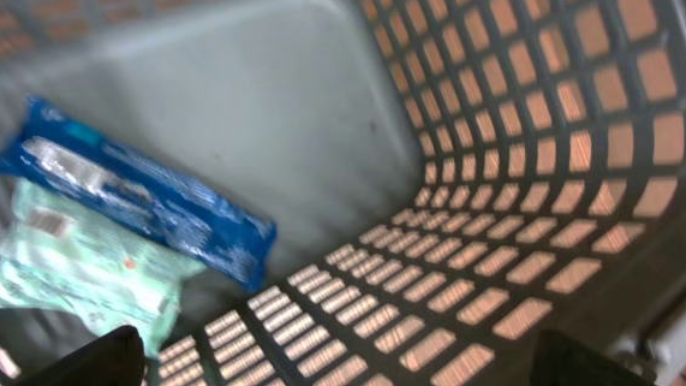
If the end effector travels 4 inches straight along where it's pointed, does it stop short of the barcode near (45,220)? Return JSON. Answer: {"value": true}
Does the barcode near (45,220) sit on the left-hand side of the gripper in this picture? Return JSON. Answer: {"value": true}
